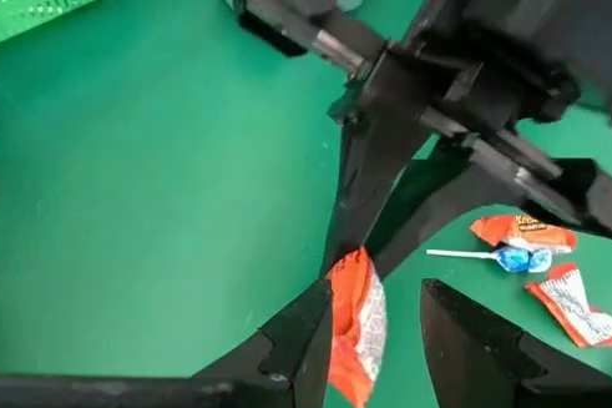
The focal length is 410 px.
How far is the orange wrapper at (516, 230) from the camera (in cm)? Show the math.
Physical size ≈ 7.9 cm
Edge pixels: (472, 225), (577, 239)
Size in pixels = √((577 − 472)² + (239 − 225)²) = 106 px
Depth = focal length × physical size ÷ size in pixels = 410 × 7.9 ÷ 106 = 30.6 cm
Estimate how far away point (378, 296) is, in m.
0.15
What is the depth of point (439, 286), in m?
0.10
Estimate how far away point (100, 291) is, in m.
0.25
